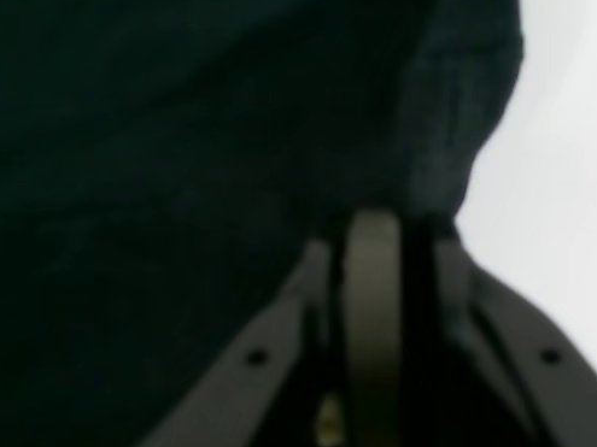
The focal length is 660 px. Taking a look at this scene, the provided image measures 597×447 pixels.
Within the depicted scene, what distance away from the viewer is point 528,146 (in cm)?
15.1

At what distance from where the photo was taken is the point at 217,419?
7.4 cm

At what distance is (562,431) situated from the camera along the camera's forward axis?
64 millimetres

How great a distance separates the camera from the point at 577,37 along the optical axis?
0.15m

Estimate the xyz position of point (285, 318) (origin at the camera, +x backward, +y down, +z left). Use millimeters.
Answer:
(-94, 14, 2)

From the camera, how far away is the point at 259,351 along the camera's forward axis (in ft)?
0.29

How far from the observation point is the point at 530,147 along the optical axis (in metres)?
0.15

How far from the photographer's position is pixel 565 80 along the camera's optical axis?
15.2 cm

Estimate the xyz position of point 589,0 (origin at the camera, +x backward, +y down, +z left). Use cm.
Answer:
(-15.4, -5.3, -6.9)

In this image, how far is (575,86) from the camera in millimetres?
150

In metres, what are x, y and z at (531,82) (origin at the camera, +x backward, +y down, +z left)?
(-0.155, -0.034, -0.056)

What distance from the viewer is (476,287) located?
0.307 feet
